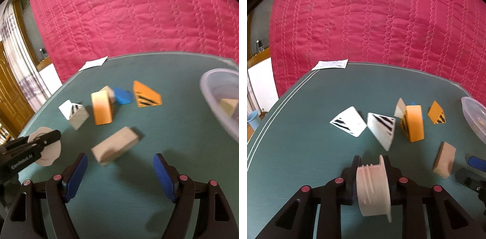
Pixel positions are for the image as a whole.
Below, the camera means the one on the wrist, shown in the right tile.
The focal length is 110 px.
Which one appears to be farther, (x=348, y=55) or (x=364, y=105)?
(x=348, y=55)

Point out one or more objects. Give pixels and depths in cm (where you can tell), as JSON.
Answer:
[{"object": "blue bin", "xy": [253, 119]}, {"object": "flat white striped wedge", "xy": [349, 121], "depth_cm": 16.9}, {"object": "green table", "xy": [298, 147], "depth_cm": 15.0}, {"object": "upright orange block", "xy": [414, 125], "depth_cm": 17.1}, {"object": "white paper slip", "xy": [331, 64], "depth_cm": 42.9}, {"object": "pale flanged spool", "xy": [373, 191], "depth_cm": 6.4}]

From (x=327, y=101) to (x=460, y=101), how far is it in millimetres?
438

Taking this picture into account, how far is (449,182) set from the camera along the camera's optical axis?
0.378 feet

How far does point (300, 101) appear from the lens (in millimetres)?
240

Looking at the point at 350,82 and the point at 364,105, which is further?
the point at 350,82

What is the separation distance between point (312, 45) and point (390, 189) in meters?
0.645

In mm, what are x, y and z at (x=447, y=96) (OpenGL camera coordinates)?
(280, 86, -315)

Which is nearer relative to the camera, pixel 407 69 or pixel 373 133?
pixel 373 133

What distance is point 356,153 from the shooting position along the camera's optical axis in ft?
0.500

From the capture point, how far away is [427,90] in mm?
322

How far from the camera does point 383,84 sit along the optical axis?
0.316 metres

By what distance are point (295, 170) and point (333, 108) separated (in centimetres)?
13.9

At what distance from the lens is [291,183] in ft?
0.350

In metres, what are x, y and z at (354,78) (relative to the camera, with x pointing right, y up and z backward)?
(-0.039, 0.126, -0.334)

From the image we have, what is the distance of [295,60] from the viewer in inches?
19.06

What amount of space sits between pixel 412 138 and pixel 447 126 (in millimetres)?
114

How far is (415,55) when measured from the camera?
451 millimetres
